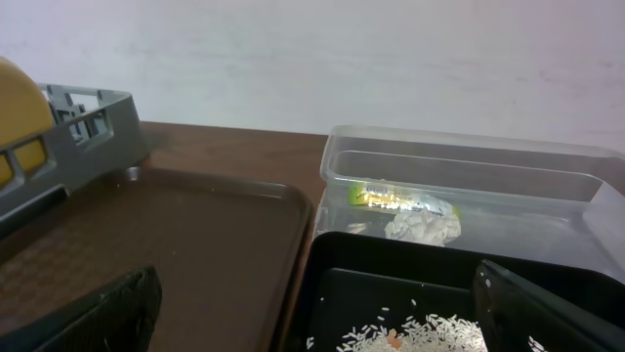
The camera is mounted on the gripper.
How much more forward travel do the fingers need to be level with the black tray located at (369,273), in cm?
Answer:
17.8 cm
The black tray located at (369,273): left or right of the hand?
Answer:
Right
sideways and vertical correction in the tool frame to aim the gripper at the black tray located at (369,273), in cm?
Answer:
Right by 6.0 cm; down by 15.2 cm
